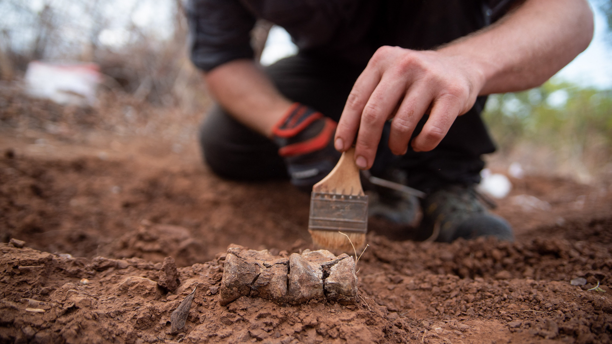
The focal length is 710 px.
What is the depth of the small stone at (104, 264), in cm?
55.0
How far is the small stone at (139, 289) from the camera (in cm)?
52.6
